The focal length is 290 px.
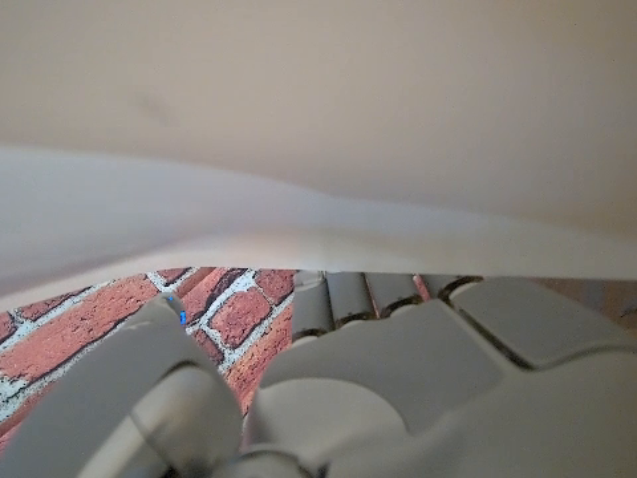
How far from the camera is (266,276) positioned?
0.474 metres

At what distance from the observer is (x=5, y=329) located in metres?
0.357

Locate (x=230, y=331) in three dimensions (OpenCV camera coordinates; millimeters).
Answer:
(-129, 124, 426)

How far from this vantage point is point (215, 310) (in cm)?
43.7

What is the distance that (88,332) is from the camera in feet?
1.250

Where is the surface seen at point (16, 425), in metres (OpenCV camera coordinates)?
(-0.337, 0.191, 0.318)

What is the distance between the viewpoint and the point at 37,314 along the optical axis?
375mm

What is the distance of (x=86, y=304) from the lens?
397 millimetres

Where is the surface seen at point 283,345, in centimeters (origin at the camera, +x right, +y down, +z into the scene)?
(-5.2, 14.5, 43.1)

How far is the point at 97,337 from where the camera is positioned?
382 mm

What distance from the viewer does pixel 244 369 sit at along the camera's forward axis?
15.97 inches

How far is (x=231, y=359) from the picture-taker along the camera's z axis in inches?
16.10
